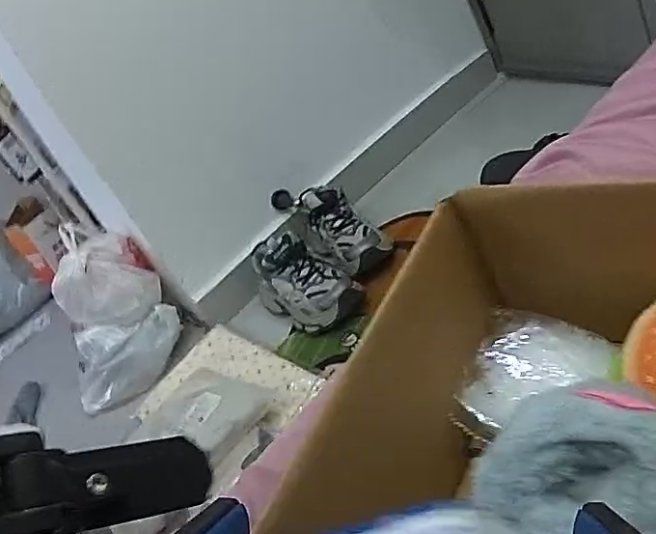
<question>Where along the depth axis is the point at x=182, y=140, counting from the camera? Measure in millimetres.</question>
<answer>1315 millimetres</answer>
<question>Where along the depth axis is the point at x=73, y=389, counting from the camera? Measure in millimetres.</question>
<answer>1493 millimetres</answer>
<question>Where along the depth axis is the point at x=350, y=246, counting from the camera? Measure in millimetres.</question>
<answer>1264 millimetres</answer>
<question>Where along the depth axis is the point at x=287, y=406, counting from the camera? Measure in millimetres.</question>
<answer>1094 millimetres</answer>
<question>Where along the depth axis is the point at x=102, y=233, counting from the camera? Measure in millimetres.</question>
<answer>1479 millimetres</answer>
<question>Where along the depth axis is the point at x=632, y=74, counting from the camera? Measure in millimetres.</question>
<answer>500 millimetres</answer>
